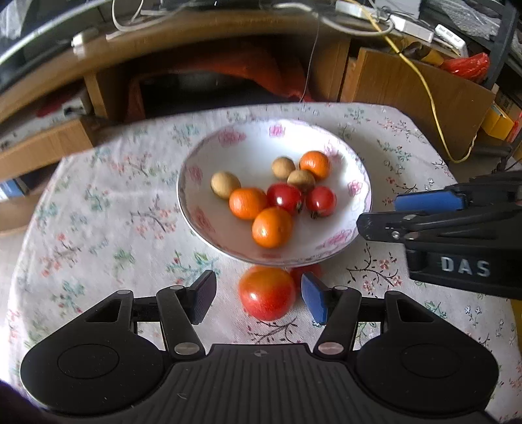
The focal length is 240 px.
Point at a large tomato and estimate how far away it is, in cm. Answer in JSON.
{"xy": [267, 293], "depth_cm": 15.7}
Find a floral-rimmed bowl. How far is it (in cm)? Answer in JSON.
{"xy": [192, 209], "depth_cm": 20.6}
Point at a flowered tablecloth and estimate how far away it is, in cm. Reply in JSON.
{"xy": [108, 222], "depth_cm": 22.2}
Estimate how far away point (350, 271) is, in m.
0.20
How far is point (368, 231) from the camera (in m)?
0.15
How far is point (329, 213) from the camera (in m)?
0.21
